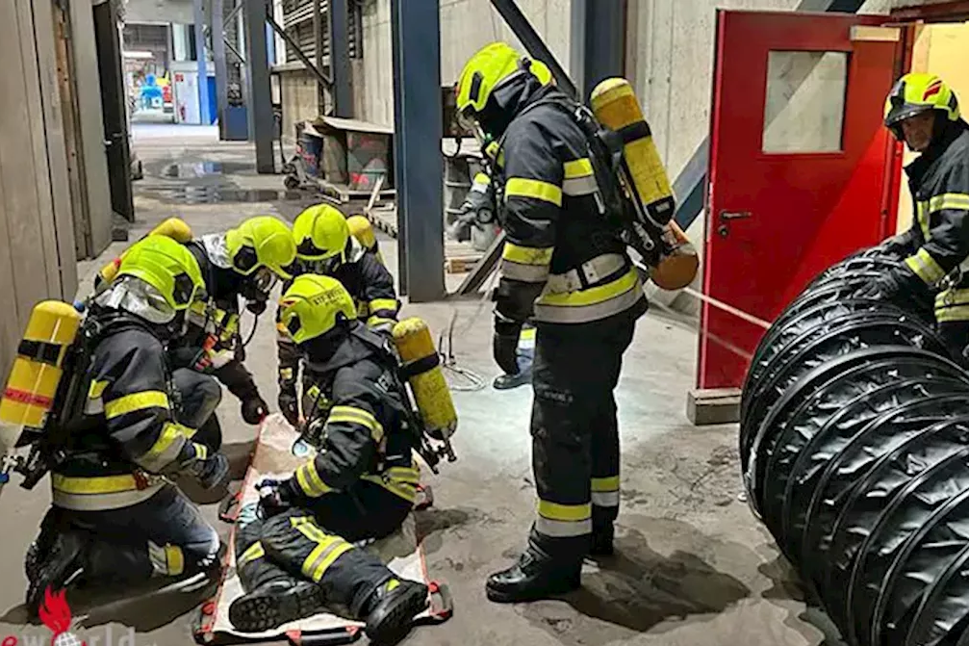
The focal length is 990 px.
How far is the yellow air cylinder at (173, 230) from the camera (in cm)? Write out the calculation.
Edge pixels: (151, 229), (192, 239)
Physical span ≈ 17.1 cm
Span in pixels = √((192 − 151)² + (239 − 229)²) = 42 px
Distance from the camera = focal length × physical span ÷ span in pixels = 990 × 17.1 ÷ 42 = 403.1 cm
